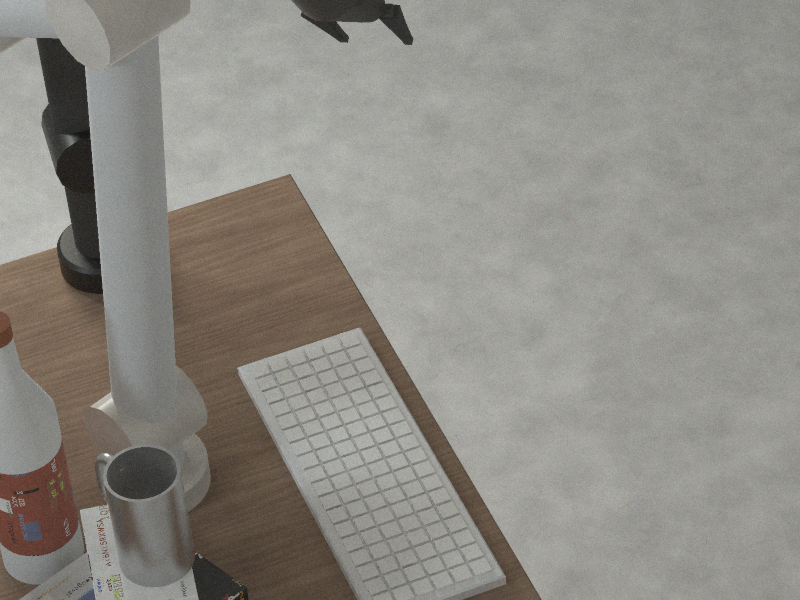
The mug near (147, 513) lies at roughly 2.4 m from the camera.
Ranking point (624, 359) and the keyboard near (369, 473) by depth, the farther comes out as point (624, 359).
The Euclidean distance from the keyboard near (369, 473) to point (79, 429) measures 0.3 m.
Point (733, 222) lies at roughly 3.8 m from the camera.
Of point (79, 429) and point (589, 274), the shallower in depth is point (79, 429).
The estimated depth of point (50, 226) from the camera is 3.9 m.
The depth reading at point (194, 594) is 2.4 m.
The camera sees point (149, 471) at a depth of 2.4 m.
